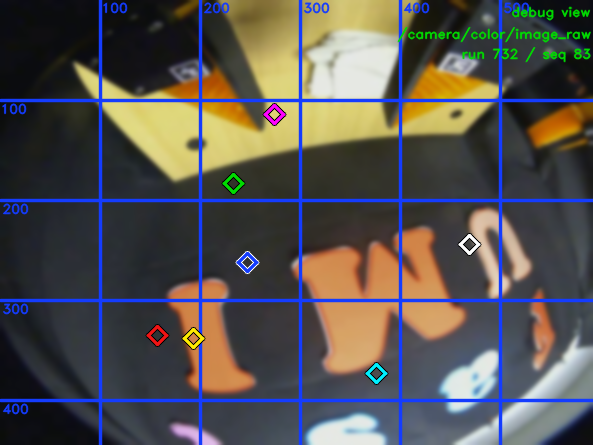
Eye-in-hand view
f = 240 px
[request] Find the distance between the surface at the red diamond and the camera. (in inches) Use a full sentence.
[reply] Seen from the camera, the surface at the red diamond lies at a depth of 16.8 inches.
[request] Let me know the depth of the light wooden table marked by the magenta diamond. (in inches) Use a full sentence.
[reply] The light wooden table marked by the magenta diamond is at a depth of 20.6 inches.
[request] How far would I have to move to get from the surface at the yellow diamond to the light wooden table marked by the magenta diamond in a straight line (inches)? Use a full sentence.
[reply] The distance from the surface at the yellow diamond to the light wooden table marked by the magenta diamond is 24.5 inches.
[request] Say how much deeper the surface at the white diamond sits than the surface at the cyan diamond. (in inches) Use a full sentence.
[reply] From the viewpoint, the surface at the white diamond is farther than the surface at the cyan diamond by approximately 4.8 inches.
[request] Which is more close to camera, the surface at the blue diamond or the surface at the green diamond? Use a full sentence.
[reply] Comparing the surface at the blue diamond with the surface at the green diamond, the nearer to the camera is the surface at the blue diamond.
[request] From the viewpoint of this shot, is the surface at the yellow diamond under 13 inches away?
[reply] no
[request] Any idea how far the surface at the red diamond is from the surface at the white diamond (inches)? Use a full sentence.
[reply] The Euclidean distance from the surface at the red diamond to the surface at the white diamond measures 33.5 inches.
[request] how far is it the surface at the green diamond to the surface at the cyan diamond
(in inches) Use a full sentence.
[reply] The Euclidean distance from the surface at the green diamond to the surface at the cyan diamond measures 25.5 inches.
